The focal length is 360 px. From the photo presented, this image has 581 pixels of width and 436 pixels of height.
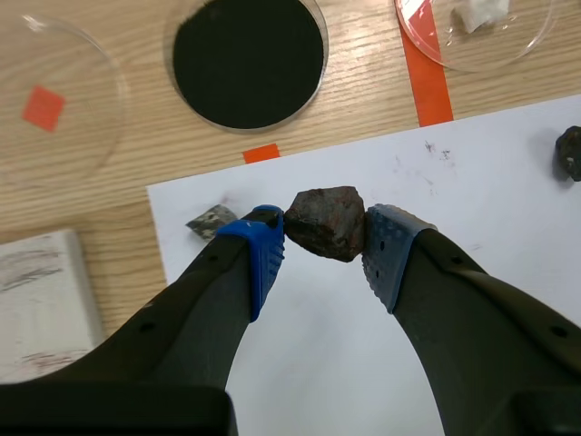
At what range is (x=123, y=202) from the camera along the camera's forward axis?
0.662ft

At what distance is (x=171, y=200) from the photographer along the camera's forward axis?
7.95 inches

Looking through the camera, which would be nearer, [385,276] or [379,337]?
[385,276]

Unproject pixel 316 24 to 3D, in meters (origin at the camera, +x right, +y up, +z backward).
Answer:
(0.013, 0.113, -0.200)

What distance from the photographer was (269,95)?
0.199m

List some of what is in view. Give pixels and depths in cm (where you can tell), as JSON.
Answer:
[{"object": "small grey mineral", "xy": [213, 221], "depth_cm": 18.1}, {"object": "reddish-brown mineral", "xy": [327, 222], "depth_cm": 13.2}, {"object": "white paper", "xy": [472, 228], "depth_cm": 20.6}, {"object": "white block", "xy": [41, 304], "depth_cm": 19.0}, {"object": "dark mineral", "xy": [571, 153]}]

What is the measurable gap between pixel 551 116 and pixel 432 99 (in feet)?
0.233

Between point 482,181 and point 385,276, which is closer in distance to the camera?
point 385,276

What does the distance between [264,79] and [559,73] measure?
0.563 feet

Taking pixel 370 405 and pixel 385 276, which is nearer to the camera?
pixel 385 276

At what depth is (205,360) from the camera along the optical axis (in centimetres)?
9.1

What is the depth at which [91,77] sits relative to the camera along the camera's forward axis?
0.659 feet

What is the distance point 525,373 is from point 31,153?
0.804 ft

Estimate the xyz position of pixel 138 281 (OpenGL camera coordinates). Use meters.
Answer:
(-0.088, -0.032, -0.202)

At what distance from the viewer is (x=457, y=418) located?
95 millimetres

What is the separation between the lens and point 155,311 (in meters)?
0.081

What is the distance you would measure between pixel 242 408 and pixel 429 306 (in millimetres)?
144

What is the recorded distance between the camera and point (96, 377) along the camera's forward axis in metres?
0.064
